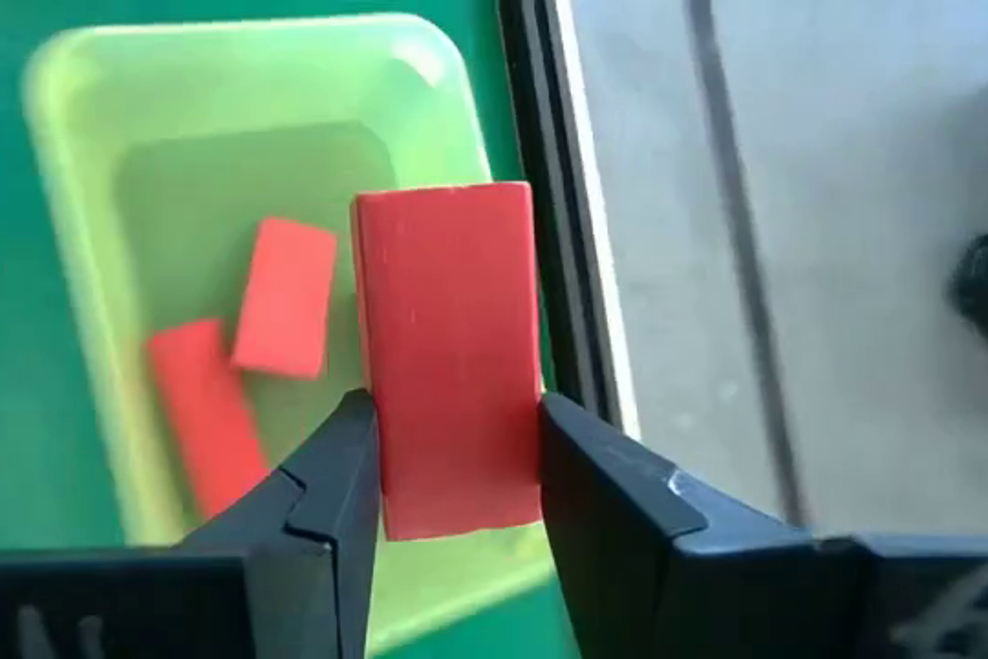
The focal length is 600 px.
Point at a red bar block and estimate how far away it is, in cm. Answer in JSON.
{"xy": [443, 240], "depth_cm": 9.3}
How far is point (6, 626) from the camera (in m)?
0.035
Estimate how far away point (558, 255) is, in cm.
25.7
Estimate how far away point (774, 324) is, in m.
1.477
